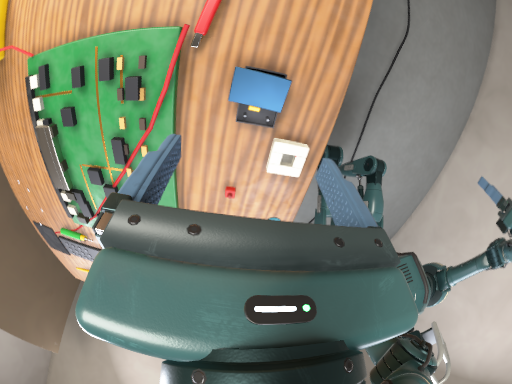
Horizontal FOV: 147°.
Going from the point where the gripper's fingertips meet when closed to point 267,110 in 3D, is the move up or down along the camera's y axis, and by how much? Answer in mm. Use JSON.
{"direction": "up", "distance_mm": 159}

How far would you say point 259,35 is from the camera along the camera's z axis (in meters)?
0.326

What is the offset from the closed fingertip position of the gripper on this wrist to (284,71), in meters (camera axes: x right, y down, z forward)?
(0.064, -0.236, 0.228)

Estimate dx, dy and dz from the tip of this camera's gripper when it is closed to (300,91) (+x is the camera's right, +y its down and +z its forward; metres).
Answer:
(0.104, -0.202, 0.258)

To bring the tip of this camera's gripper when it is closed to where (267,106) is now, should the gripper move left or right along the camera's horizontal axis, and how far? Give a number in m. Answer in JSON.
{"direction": "right", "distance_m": 0.027}

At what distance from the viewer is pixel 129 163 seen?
1.540 ft

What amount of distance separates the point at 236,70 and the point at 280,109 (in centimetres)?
12.9

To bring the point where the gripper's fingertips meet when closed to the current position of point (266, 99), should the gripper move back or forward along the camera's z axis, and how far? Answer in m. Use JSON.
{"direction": "forward", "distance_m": 0.245}

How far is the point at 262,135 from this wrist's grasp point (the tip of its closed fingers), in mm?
347

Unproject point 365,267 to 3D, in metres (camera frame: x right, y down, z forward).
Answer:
(0.039, 0.027, 0.061)

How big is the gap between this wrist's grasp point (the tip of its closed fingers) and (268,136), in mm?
349

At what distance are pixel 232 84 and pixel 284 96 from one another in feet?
0.369

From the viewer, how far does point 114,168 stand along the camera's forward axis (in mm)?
484

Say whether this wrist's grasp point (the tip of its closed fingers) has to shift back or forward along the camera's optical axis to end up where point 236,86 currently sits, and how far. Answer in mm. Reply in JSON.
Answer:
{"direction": "forward", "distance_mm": 223}

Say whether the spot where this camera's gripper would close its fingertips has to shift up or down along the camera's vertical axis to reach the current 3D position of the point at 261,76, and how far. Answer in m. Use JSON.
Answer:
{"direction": "up", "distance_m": 0.206}

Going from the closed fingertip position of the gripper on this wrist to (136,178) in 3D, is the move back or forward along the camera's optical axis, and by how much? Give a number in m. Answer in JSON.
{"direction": "back", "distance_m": 0.061}

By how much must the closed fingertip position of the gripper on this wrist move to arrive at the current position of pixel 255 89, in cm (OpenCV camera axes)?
(0.1, -18.6, 22.9)

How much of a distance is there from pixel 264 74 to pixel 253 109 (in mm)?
82

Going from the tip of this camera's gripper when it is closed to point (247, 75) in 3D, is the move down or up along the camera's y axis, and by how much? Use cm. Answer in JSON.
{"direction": "up", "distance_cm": 20.8}

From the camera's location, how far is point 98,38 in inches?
10.08
